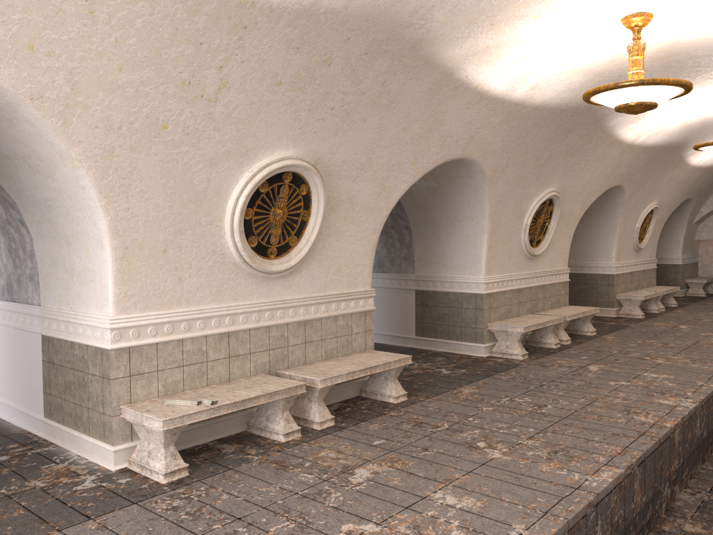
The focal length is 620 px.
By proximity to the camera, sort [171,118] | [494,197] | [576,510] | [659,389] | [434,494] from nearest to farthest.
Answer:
[576,510], [434,494], [171,118], [659,389], [494,197]

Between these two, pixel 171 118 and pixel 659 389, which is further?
pixel 659 389

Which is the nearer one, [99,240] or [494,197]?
[99,240]

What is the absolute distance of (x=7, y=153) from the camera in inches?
191

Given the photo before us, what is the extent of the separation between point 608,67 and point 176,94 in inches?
215

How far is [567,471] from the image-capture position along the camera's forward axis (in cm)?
481

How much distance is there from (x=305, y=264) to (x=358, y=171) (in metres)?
1.15

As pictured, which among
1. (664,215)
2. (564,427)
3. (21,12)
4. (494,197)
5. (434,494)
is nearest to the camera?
(21,12)

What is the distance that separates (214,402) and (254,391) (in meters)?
0.48

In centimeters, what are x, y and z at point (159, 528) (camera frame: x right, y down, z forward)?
(-125, 166, 393)

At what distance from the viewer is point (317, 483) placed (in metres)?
4.64

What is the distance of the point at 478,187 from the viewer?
29.1ft

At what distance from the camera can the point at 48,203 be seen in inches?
203

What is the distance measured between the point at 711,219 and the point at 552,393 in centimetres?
1521

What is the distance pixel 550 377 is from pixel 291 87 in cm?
509

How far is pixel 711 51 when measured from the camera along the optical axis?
286 inches

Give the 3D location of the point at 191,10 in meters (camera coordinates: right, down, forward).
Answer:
(-1.12, -1.75, 4.20)

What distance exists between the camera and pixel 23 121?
4227 mm

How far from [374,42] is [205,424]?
3.71 meters

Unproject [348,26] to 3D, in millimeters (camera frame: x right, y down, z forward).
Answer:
(-65, -1973, 5050)

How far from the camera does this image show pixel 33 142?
4.47 m

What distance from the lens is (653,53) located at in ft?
24.1

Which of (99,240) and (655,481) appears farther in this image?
(655,481)
